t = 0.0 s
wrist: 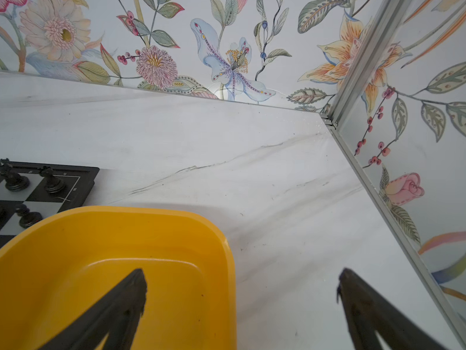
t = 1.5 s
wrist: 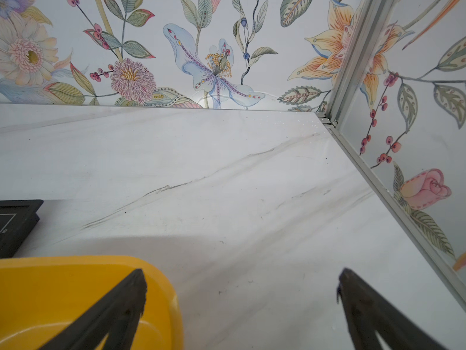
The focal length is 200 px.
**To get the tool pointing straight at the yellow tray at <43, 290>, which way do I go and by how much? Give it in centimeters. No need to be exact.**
13 to the left and 4 down

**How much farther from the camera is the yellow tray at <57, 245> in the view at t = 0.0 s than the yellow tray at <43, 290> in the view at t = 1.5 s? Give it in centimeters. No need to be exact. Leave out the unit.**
3

